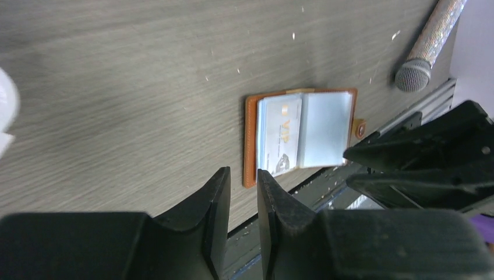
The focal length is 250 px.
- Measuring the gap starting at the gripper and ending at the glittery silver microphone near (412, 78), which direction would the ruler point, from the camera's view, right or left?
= right
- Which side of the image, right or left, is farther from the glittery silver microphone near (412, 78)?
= left
